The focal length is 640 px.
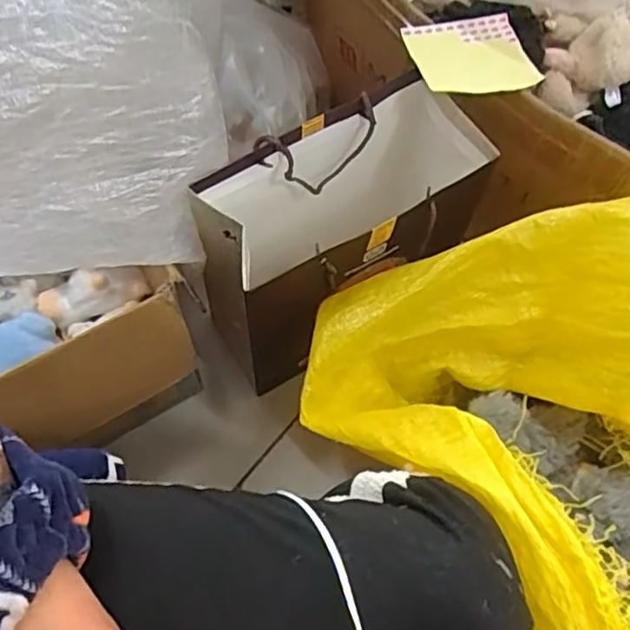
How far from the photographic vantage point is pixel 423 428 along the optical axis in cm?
51.4

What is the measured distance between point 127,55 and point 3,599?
321 mm

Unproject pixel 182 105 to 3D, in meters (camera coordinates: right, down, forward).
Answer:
(-0.098, -0.156, 0.473)

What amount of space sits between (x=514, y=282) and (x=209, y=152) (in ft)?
1.008

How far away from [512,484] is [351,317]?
0.202m

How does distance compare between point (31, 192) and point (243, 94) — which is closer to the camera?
point (31, 192)

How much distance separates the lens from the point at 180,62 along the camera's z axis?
1.499 feet

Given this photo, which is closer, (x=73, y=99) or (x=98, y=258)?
(x=73, y=99)

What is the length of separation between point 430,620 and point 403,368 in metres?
0.376

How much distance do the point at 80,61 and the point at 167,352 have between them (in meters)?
0.286

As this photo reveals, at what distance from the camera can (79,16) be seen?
14.85 inches

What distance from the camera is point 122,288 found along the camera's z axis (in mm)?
771

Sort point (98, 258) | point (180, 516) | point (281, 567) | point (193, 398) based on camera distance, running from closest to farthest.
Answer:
1. point (281, 567)
2. point (180, 516)
3. point (98, 258)
4. point (193, 398)

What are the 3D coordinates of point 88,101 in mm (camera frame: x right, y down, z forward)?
(-139, -132, 393)

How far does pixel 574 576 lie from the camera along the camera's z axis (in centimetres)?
42.2

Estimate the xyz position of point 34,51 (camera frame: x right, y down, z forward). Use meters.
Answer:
(-0.157, -0.148, 0.357)

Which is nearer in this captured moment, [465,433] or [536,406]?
[465,433]

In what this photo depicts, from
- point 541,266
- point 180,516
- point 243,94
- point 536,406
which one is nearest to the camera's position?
point 180,516

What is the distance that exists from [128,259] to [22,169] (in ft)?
0.415

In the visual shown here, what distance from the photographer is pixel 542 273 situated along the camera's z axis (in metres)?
0.600

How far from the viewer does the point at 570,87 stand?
69.0 cm

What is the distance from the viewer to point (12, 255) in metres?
0.413

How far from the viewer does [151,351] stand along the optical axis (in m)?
0.576
